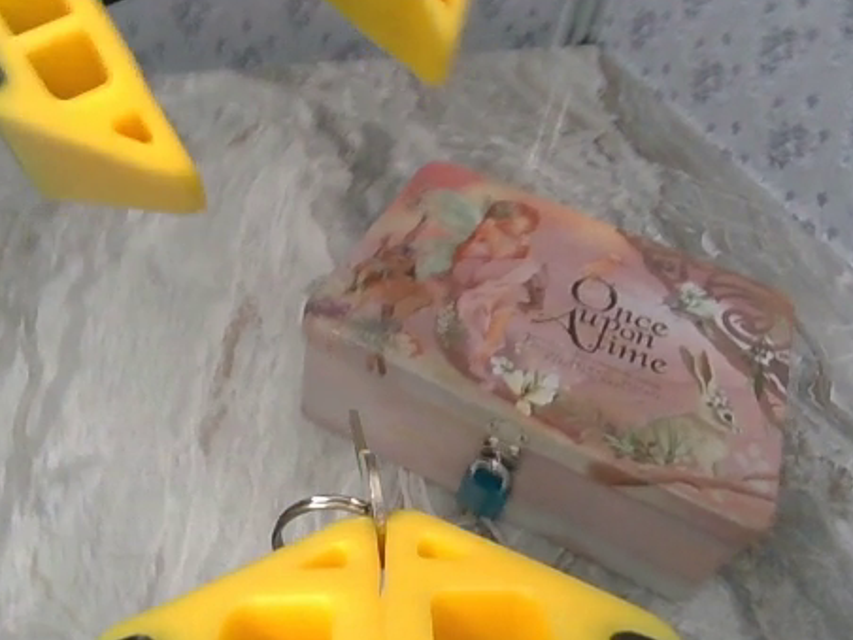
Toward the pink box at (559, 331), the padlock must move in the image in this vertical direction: up.
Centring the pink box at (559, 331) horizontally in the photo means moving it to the left.
